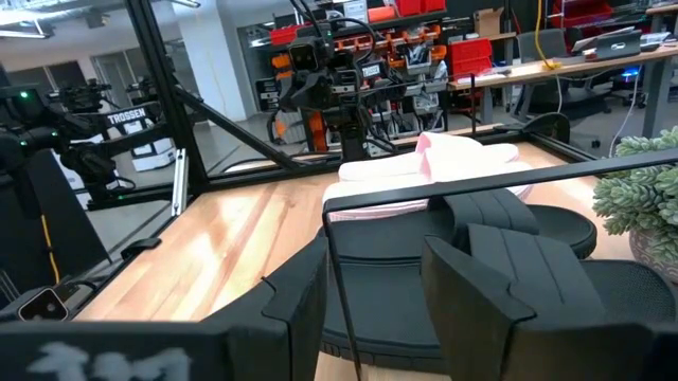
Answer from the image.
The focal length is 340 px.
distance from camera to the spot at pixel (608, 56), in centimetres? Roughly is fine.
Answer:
Around 202 centimetres.
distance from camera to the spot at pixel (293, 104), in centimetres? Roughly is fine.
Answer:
Around 56 centimetres.
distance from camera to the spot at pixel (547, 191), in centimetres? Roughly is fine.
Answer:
Around 50 centimetres.
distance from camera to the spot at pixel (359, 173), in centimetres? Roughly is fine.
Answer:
Around 49 centimetres.
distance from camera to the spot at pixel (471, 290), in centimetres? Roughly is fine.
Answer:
Around 7 centimetres.
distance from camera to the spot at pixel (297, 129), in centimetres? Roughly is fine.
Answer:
Around 276 centimetres.
